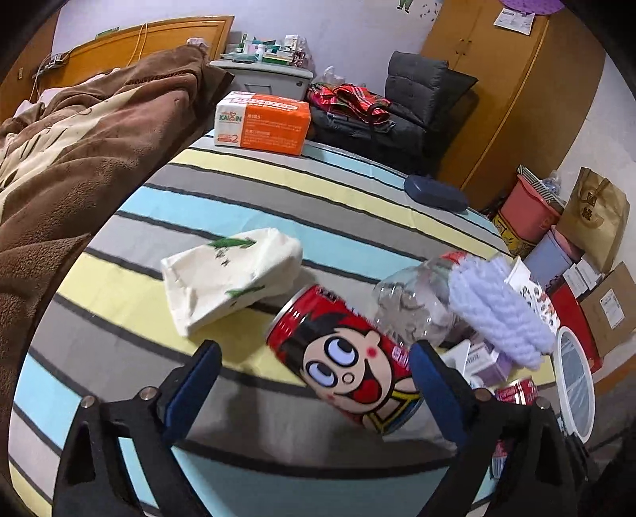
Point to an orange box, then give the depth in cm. <262, 123>, 27 cm
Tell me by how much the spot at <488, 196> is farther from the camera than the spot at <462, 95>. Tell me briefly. Estimated 23 cm.
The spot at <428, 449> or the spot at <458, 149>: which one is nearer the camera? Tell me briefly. The spot at <428, 449>, it seems.
